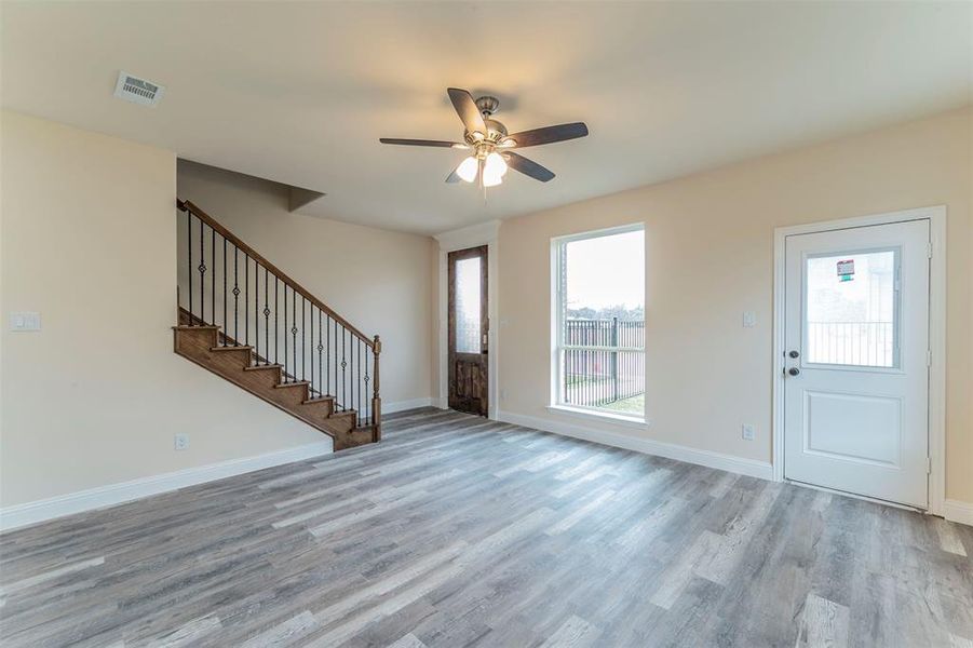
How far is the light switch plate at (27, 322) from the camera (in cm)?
267.6
